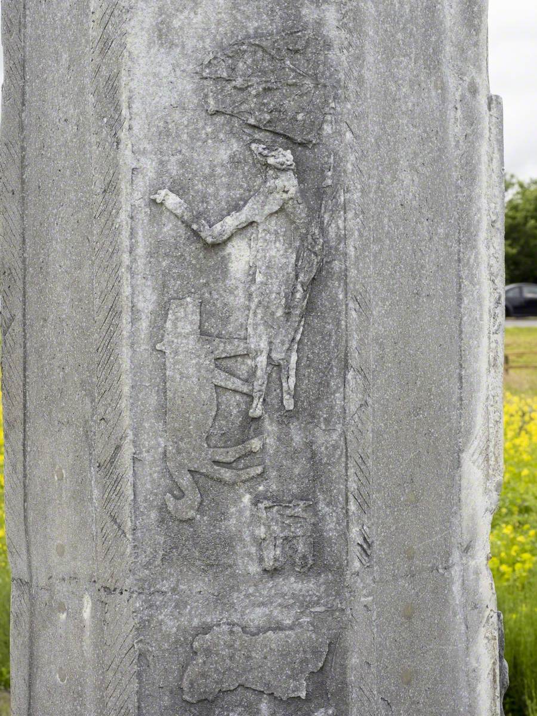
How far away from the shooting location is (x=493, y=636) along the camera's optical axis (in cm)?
271

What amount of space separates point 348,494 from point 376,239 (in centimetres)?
77

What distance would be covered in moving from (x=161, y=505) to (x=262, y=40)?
1372mm

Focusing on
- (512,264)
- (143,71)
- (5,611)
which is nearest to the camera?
(143,71)

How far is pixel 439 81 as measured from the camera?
8.36 feet

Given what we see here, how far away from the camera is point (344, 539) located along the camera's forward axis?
2.37m

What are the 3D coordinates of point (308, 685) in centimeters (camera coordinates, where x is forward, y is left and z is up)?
(236, -12, -96)

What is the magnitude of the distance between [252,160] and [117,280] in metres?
0.52

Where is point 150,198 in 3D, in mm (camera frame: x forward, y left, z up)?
(2307, 339, 457)

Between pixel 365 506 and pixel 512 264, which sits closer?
pixel 365 506

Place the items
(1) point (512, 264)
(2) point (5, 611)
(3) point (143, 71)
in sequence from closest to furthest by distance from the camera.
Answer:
(3) point (143, 71) < (2) point (5, 611) < (1) point (512, 264)

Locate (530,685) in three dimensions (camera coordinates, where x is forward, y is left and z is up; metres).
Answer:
(3.60, -1.17, -1.46)

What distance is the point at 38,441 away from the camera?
2.65 m

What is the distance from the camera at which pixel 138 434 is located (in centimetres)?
233

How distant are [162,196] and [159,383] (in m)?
0.53

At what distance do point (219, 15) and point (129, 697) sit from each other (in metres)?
1.98

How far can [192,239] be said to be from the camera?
7.64ft

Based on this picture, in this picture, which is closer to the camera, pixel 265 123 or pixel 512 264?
pixel 265 123

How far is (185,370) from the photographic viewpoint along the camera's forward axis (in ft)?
7.66

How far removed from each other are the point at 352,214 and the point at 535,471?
13.8ft

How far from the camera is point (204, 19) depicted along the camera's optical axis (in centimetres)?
231

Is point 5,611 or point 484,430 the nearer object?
point 484,430

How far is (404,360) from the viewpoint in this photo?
8.17 ft
